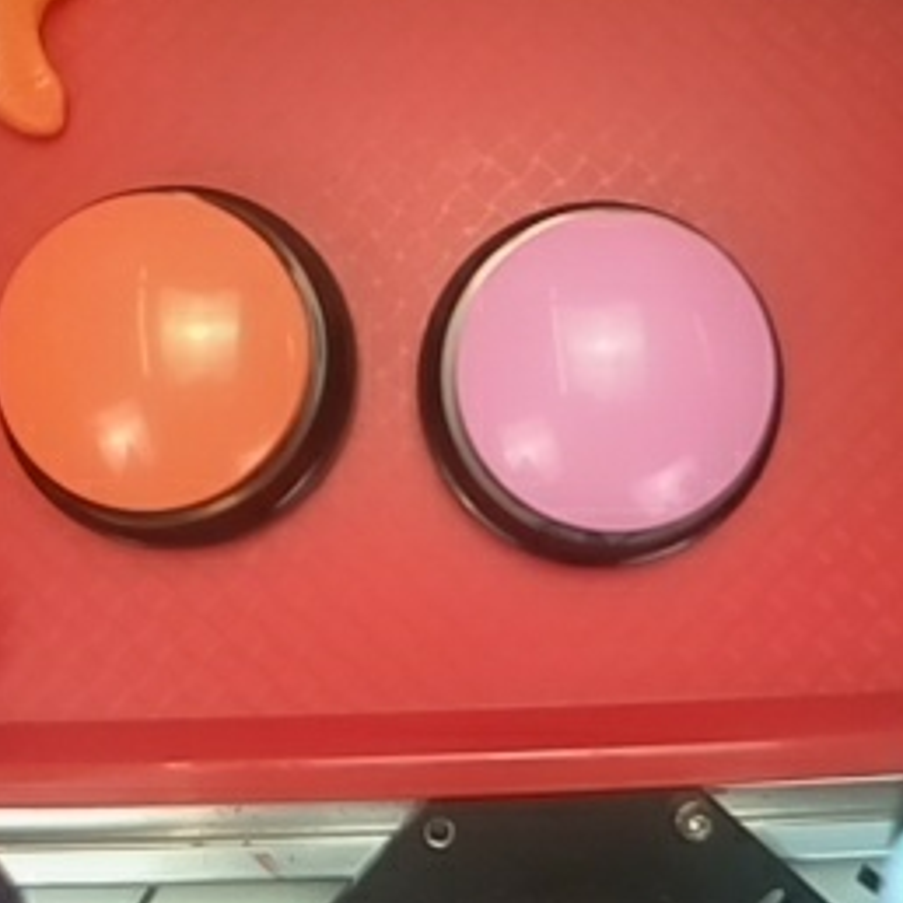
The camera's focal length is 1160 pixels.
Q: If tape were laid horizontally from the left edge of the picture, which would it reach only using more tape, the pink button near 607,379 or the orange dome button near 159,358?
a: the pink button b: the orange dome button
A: a
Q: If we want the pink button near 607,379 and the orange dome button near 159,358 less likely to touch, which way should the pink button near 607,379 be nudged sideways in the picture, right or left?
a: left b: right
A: b
